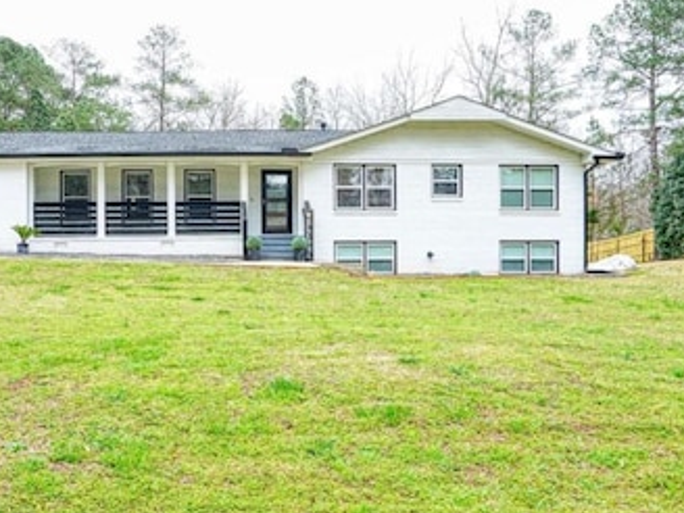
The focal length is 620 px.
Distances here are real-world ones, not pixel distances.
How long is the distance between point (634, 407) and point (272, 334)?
3614 mm

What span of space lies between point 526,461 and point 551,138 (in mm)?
15009

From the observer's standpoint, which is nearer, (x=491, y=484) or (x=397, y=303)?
(x=491, y=484)

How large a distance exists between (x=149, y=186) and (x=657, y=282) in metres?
13.2

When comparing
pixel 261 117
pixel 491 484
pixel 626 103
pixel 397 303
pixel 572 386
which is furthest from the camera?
pixel 261 117

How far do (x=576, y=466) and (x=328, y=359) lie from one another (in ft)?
8.58

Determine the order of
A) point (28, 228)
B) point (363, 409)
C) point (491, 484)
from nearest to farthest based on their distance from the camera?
1. point (491, 484)
2. point (363, 409)
3. point (28, 228)

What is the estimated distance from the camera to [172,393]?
4736mm

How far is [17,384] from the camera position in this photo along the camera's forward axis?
4.73 metres

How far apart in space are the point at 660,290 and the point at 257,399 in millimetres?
10493

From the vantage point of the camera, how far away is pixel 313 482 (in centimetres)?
348

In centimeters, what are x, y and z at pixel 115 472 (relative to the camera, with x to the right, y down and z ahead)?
(-129, 123, 338)

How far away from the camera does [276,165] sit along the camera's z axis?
58.8ft

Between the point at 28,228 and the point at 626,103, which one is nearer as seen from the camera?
the point at 28,228

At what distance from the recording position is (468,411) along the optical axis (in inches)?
187

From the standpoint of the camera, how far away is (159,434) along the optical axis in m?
3.95

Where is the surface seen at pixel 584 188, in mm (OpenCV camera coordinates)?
(6475, -1840, 18210)

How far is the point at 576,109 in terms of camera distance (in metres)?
30.9

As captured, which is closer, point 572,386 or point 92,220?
point 572,386

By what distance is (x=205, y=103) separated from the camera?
32914mm

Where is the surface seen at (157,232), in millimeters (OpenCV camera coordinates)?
(-5282, -682, 17149)

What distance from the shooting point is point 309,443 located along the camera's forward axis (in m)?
4.03

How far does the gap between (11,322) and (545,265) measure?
47.7 ft
